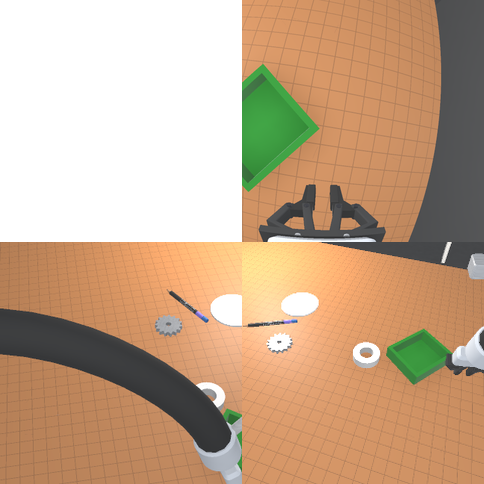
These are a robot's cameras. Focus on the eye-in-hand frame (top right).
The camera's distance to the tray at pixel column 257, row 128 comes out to 18.6 cm.
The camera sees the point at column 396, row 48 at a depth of 25.0 cm.
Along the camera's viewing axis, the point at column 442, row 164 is 40.7 cm out.
